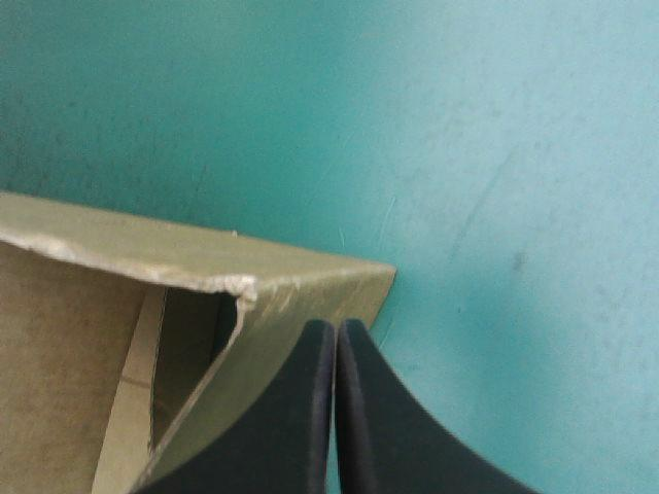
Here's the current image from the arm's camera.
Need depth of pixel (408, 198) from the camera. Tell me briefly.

282 mm from the camera.

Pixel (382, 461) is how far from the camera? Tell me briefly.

66 mm, roughly.

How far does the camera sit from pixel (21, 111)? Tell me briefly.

Looks like 378 mm.

